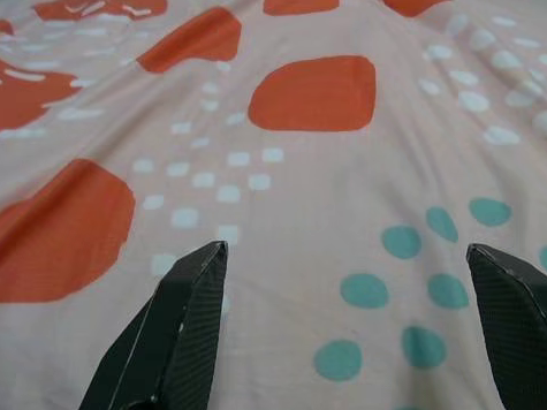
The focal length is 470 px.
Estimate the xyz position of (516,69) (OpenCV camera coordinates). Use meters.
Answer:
(0.113, -0.063, 0.210)

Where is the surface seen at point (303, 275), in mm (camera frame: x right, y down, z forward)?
(10, 23, 155)

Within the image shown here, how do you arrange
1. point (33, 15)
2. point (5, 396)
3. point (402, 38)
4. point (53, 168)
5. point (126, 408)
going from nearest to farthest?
1. point (126, 408)
2. point (5, 396)
3. point (53, 168)
4. point (402, 38)
5. point (33, 15)

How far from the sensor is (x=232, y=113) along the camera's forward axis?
0.690 feet

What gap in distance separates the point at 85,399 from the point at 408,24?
24.5 cm

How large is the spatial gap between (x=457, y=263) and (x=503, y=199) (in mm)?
34

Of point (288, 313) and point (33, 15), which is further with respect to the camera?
point (33, 15)

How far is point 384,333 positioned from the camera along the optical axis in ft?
0.471

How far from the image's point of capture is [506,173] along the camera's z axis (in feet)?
0.570

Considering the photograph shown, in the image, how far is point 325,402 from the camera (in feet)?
0.445

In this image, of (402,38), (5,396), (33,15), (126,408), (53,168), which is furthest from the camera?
(33,15)

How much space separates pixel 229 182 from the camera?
182 millimetres

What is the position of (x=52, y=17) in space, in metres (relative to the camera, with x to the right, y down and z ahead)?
(-0.136, -0.116, 0.299)

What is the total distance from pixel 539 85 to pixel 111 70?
0.675 feet

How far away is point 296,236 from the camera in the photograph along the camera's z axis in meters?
0.164

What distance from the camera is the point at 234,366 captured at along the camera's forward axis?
0.141 m

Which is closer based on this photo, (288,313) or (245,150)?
(288,313)

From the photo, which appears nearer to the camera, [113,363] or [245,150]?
[113,363]

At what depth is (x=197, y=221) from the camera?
171 mm

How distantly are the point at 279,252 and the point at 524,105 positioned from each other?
0.129m

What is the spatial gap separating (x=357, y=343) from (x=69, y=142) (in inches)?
5.53

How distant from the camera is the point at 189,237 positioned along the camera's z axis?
0.167 meters

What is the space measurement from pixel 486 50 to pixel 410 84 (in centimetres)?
4.9
